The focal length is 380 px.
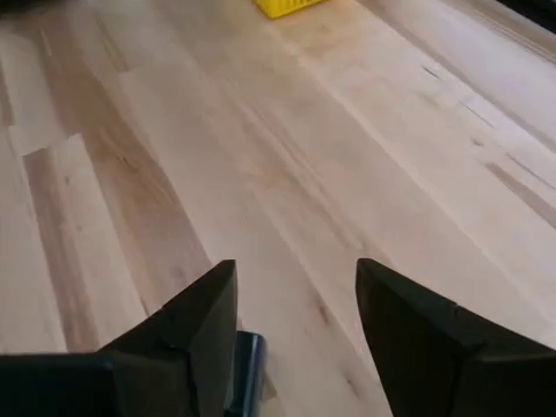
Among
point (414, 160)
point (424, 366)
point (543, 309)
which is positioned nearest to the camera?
point (424, 366)

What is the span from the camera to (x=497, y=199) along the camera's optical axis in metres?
0.23

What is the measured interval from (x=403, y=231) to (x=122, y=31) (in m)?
0.32

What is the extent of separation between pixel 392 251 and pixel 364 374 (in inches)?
2.71

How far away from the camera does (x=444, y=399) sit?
0.212 ft

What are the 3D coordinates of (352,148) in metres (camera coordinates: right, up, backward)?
(0.051, 0.041, -0.258)

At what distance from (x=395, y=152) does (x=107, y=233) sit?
19.6 centimetres

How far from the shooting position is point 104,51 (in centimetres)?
34.6

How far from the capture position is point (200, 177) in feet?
0.84

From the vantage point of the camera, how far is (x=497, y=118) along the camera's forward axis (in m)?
0.26

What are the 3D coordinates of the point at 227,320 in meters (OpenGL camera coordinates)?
(-0.012, -0.026, -0.085)

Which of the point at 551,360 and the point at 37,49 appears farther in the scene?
the point at 37,49

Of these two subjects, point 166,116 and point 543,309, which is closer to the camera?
point 543,309

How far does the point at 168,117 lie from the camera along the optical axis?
0.951 feet

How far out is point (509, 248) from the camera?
0.21 meters

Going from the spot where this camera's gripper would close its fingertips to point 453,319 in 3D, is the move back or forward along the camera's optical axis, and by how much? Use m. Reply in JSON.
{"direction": "back", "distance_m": 0.039}

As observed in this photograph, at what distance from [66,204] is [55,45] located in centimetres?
20.3

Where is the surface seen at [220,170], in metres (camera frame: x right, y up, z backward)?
(-0.039, 0.026, -0.257)

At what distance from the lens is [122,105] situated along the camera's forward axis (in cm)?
30.2

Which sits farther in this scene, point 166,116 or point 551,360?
point 166,116

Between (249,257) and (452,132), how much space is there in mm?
162

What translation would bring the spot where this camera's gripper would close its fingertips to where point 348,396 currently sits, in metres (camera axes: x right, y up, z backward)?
(0.025, -0.070, -0.067)

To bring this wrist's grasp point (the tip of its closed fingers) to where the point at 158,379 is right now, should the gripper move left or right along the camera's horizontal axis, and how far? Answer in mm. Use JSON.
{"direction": "left", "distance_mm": 23}

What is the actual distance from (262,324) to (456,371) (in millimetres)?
146

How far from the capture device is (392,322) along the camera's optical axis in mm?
83

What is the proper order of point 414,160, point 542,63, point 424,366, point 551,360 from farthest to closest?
1. point 542,63
2. point 414,160
3. point 424,366
4. point 551,360

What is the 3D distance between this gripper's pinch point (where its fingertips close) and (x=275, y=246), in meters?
0.11
